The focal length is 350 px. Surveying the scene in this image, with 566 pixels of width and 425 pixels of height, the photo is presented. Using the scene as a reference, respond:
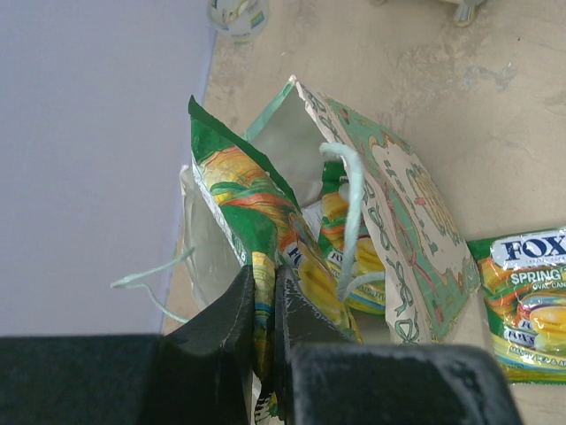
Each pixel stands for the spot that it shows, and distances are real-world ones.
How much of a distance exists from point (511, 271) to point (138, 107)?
531 millimetres

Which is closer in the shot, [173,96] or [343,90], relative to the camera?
[343,90]

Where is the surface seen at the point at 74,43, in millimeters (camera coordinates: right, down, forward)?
(-264, -213, 422)

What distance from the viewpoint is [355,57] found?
500mm

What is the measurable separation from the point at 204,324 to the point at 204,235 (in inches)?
8.55

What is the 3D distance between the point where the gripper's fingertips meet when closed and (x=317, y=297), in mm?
27

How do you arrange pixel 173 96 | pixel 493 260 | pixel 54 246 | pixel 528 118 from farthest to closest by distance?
pixel 173 96 > pixel 54 246 > pixel 528 118 > pixel 493 260

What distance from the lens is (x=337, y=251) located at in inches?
13.38

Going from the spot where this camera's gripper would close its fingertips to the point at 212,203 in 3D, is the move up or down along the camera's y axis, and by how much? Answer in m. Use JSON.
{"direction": "up", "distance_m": 0.031}

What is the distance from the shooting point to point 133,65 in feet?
1.623

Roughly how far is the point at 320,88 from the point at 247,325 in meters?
0.488

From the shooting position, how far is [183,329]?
8.1cm

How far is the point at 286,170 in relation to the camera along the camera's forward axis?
361mm

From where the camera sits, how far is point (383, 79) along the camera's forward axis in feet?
1.566

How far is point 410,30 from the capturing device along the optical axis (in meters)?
0.470

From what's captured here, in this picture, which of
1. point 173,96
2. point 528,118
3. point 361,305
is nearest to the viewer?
point 361,305

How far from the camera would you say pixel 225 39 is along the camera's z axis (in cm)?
61.1

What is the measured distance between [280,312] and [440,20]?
1.656 feet

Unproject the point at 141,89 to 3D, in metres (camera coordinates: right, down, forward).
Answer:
(-0.219, -0.188, 0.513)

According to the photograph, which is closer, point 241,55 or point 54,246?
point 54,246

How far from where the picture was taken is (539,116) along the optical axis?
15.42 inches

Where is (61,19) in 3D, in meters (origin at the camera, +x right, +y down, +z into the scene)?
(-0.269, -0.234, 0.405)

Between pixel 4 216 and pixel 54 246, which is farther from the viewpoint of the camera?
pixel 54 246

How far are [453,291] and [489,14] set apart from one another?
375 millimetres

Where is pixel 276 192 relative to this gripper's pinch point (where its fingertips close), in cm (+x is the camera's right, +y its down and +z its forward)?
(0.3, -3.6, 2.2)

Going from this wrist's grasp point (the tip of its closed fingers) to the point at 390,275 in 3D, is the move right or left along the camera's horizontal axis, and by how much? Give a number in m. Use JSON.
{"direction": "right", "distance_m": 0.064}

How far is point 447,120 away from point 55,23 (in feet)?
1.603
